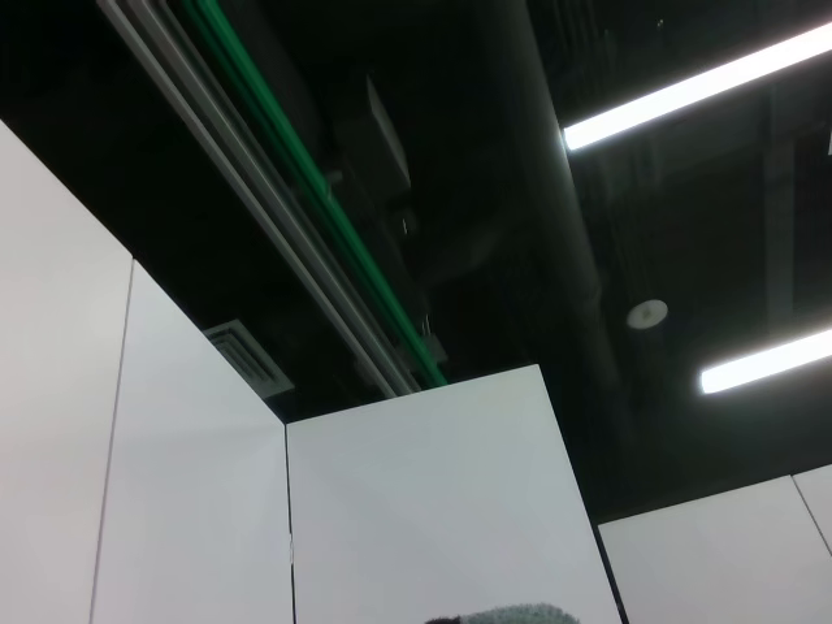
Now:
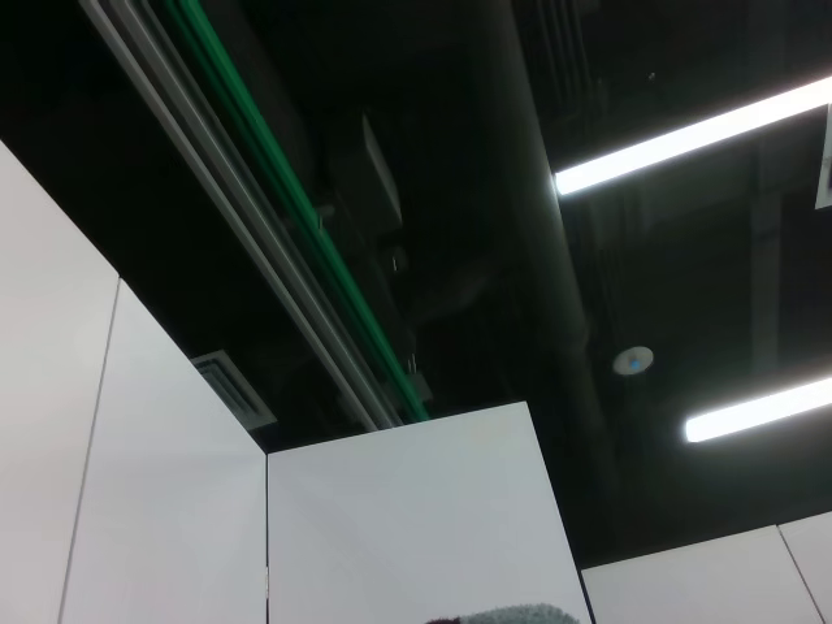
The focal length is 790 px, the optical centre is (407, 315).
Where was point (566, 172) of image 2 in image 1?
[574, 126]
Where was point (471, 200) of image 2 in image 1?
[479, 160]
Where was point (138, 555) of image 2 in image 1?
[165, 530]
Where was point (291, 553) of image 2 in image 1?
[314, 520]
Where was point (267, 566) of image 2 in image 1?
[290, 533]
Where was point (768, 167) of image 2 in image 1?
[781, 113]
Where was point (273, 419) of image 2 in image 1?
[291, 386]
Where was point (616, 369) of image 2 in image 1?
[630, 324]
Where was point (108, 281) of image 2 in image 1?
[122, 263]
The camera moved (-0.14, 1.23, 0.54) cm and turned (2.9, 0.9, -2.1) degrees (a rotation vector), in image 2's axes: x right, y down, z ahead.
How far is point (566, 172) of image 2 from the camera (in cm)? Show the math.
Match in image 1: (574, 126)
Lens distortion: small
Without the rotation = (574, 126) rotated by (-2.9, -0.9, 2.1) degrees = (565, 174)
Disparity in y = 174 - 172 = 2 px, too small to triangulate
Depth by eye ≈ 292.8 cm
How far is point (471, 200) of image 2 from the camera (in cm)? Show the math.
Match in image 1: (479, 160)
Lens distortion: small
Without the rotation = (479, 160) rotated by (-2.9, -0.9, 2.1) degrees = (471, 204)
Disparity in y = 204 - 200 = 4 px, too small to triangulate
Depth by eye ≈ 280.4 cm
